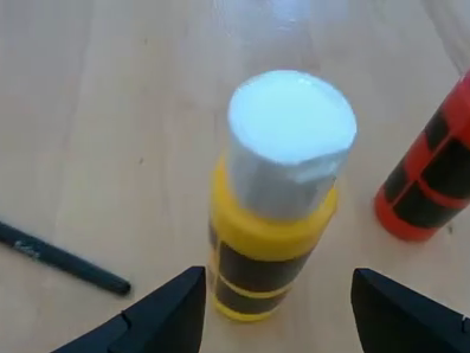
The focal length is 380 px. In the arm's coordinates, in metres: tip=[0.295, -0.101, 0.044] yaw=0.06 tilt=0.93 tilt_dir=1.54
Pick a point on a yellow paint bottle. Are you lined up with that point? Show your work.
Yellow paint bottle: pixel (274, 194)
Spot straight below the gripper: (278, 283)
Error right in the picture: about -0.008 m
Error up in the picture: about 0.004 m
Picture right, in the arm's axes = (cos(yaw), sin(yaw)) = (cos(0.06), sin(0.06)) = (0.998, 0.060)
Picture up, in the arm's axes = (-sin(yaw), cos(yaw)) = (-0.060, 0.998)
Move = error right * picture right + error up * picture up = -0.008 * (0.998, 0.060) + 0.004 * (-0.060, 0.998) = (-0.008, 0.004) m
Goal = tip + move = (0.295, -0.101) + (-0.008, 0.004) = (0.287, -0.097) m
Distance to move = sqrt((-0.008)^2 + 0.004^2) = 0.009 m
Lined up (within 0.02 m)? 0.009 < 0.02, so yes
